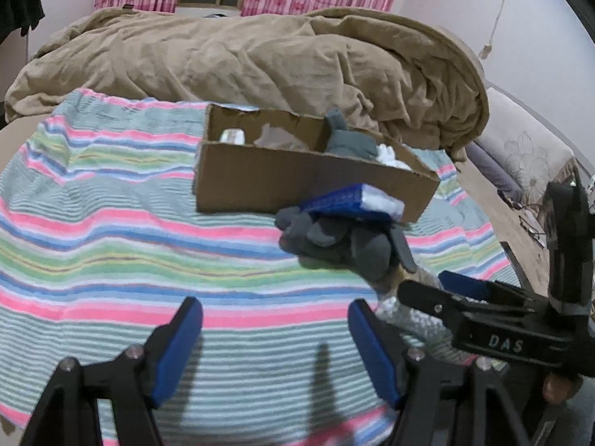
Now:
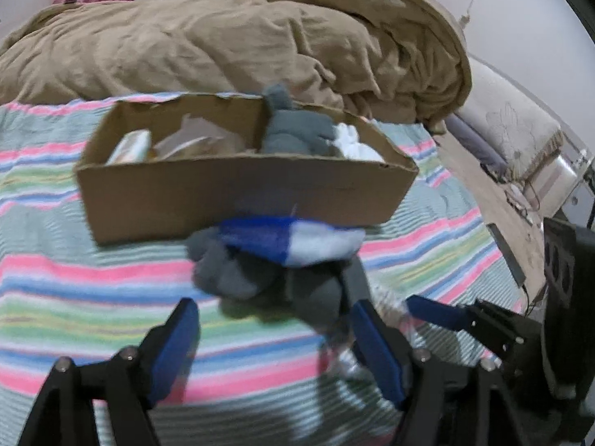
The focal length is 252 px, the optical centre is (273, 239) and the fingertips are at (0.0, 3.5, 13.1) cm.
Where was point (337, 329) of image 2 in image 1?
[383, 286]
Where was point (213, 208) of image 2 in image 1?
[293, 194]
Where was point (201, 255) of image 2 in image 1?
[286, 225]
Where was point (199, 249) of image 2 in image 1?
[284, 221]
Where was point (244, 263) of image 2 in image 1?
[325, 225]
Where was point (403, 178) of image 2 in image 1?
[429, 186]
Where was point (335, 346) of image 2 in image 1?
[382, 300]
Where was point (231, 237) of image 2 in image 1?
[314, 207]
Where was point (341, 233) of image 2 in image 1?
[392, 198]
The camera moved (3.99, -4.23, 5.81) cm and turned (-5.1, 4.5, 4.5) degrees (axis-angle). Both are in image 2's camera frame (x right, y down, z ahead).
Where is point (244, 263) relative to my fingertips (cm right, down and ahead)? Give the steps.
In image 1: (325, 225)
Lens distortion: small
Corrected for the turn = (325, 225) rotated by (5.1, -4.5, -4.5) degrees = (303, 199)
Shift in y = 199 - 263 = -64 px
Pixels from centre = 199 - 239 = -40 px
Depth = (focal length * move down - pixels from centre * move ahead) / shift = (252 * (-4.23) - (-40) * 5.81) / (-64) = (-1065.96 - (-232.4)) / (-64) = -833.56 / (-64) = 13.0 cm
Right of the camera = (x - centre x) * depth / focal length = (244 - 273) * 13.0 / 252 = -1.5 cm
Down from the camera = (y - centre y) * depth / focal length = (263 - 239) * 13.0 / 252 = 1.2 cm
From the fingertips = (right, down, depth) - fingertips = (-1.5, 1.2, 13.0) - (0.0, 3.5, 13.1) = (-1.5, -2.3, -0.1) cm
Is that point where the fingertips would close? no
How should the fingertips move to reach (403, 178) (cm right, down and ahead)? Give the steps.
In image 1: (429, 186)
Lens distortion: too large to triangulate
Depth ≈ 18.3 cm
Right of the camera ≈ 10.7 cm
Down from the camera ≈ -5.0 cm
From the fingertips = (right, down, depth) - fingertips = (10.7, -5.0, 18.3) - (0.0, 3.5, 13.1) = (10.7, -8.5, 5.2) cm
Is that point where the fingertips would close? no
